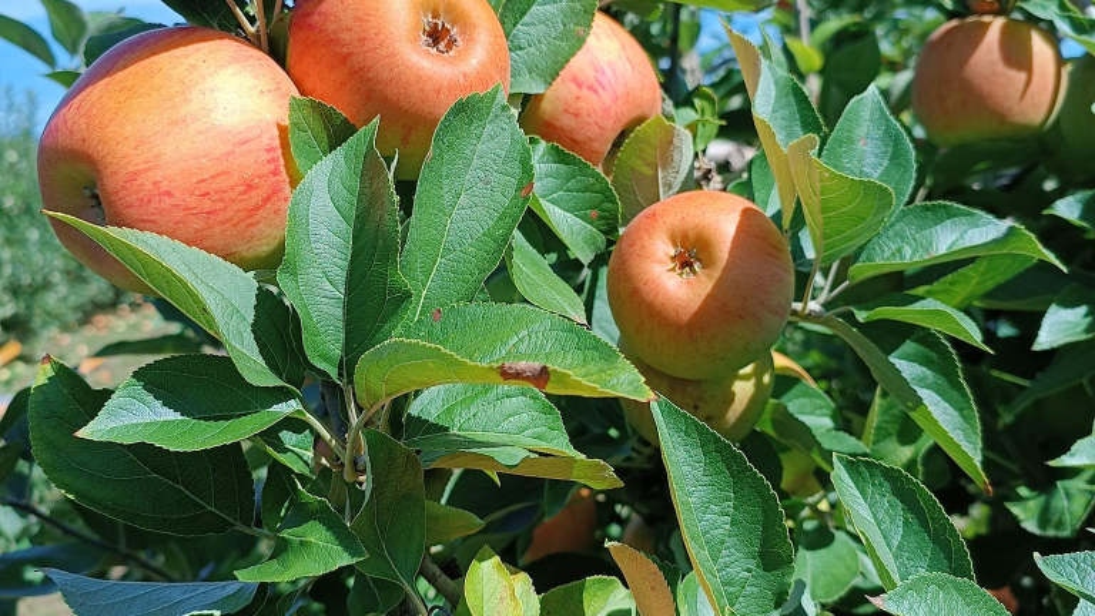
- the apple seen at (173, 150) breadth: 83 millimeters
- longest side of the green leaf seen at (498, 355): 78 millimeters
- which farther the apple seen at (173, 150) or the green leaf seen at (498, 355): the apple
